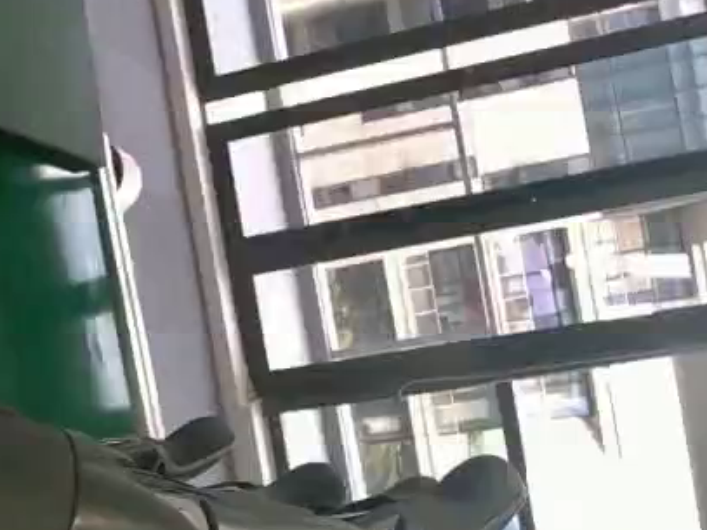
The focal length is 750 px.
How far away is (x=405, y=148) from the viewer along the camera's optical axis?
2569 mm

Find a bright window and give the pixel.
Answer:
[555,207]

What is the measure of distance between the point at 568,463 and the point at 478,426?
317 millimetres

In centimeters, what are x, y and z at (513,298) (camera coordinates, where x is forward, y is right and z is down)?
(252.1, 52.6, 11.1)

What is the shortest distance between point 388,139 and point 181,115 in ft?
2.361

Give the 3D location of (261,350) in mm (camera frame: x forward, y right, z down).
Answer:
(2632, -328, 300)

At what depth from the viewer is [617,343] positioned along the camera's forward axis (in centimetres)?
244.6

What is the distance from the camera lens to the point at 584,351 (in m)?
2.466

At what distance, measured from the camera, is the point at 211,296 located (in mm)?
2593

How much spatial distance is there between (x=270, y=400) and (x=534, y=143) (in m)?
1.253

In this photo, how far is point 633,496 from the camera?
2.484 meters

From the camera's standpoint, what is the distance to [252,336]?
2.638 m

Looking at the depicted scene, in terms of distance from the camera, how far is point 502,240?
252.2 centimetres

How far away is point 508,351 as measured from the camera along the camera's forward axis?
2.518 m

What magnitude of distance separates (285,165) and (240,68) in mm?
379
